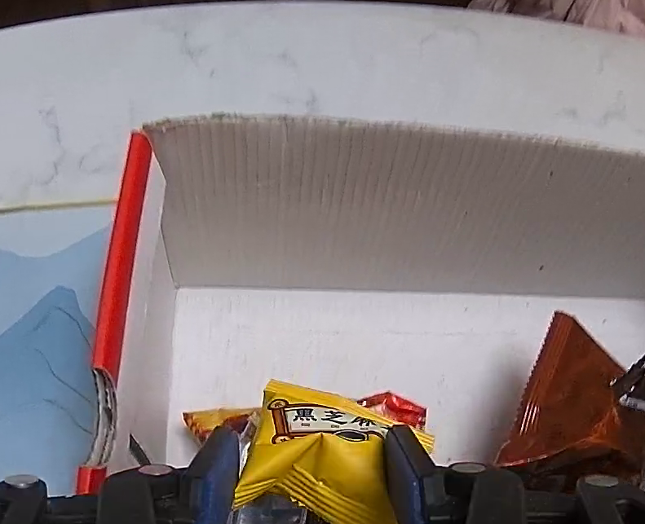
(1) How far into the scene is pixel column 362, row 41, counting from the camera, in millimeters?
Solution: 420 millimeters
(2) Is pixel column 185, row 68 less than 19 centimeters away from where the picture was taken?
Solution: No
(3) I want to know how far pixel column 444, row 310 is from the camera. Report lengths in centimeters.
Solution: 30.3 centimeters
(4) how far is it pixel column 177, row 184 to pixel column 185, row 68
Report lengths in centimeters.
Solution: 18.7 centimeters
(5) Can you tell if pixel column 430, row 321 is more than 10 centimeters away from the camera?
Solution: Yes
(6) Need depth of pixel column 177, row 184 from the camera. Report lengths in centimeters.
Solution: 23.6 centimeters
